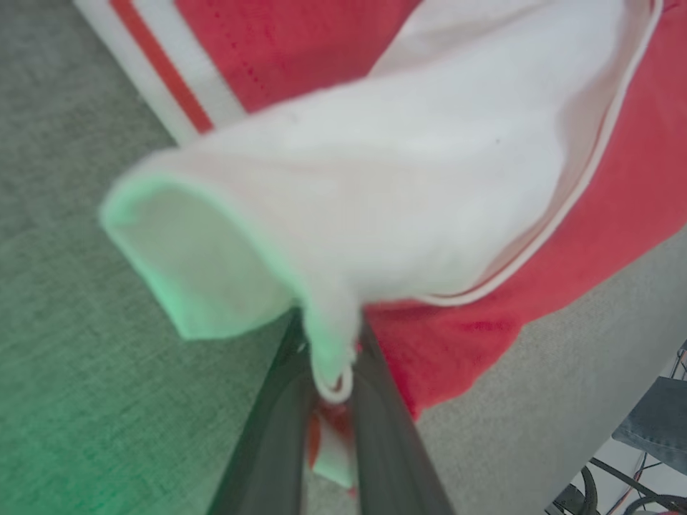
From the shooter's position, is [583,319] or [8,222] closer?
[8,222]

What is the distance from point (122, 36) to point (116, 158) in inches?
0.84

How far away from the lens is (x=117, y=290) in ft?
0.215

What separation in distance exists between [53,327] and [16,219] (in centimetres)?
2.0

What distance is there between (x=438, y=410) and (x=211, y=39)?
118 mm

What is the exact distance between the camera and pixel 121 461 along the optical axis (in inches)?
2.84

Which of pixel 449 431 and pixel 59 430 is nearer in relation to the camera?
pixel 59 430

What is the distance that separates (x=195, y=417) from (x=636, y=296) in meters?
0.188

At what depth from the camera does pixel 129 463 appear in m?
0.073

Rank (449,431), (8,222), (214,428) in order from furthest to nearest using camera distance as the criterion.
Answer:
(449,431)
(214,428)
(8,222)

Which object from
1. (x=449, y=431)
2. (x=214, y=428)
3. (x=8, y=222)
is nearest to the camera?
(x=8, y=222)

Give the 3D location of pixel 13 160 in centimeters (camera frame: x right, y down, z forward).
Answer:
(-5.6, -1.6, 5.6)

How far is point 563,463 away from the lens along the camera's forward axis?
16.9 centimetres

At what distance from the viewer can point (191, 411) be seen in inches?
2.99

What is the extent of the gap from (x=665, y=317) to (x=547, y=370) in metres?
0.100

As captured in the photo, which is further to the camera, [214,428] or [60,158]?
[214,428]

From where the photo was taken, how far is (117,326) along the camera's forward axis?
0.219 feet

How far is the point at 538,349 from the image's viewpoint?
0.432 ft

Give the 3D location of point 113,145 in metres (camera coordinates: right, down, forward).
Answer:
(-0.041, -0.020, 0.061)

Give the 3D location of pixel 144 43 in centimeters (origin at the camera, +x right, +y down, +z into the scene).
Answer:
(-3.6, -3.9, 6.0)

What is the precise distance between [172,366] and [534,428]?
5.52 inches

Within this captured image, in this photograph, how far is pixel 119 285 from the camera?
65mm

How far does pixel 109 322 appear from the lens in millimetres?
66
